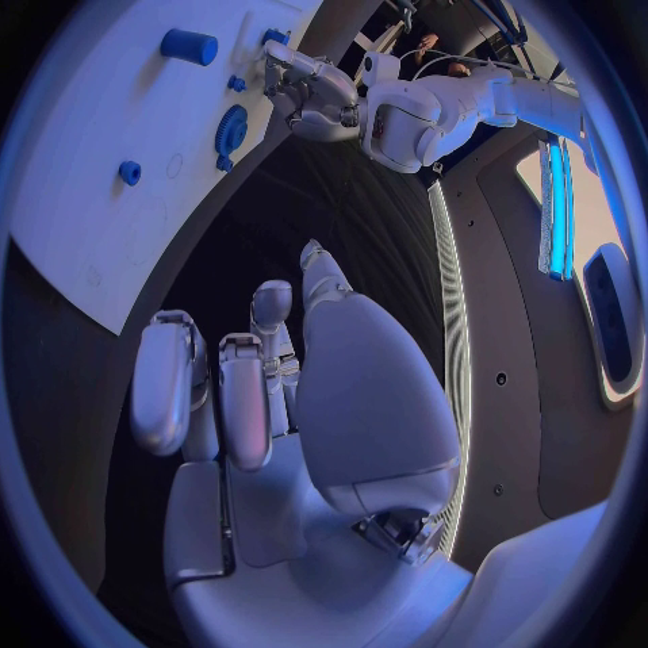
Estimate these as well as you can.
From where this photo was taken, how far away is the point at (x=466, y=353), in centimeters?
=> 125.1 centimeters
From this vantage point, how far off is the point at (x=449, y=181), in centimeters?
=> 202.0 centimeters
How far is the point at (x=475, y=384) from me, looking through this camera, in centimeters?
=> 111.0 centimeters
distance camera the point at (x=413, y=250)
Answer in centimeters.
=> 131.1 centimeters
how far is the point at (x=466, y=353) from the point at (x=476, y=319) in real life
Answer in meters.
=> 0.275 meters
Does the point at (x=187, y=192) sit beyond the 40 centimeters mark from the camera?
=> no
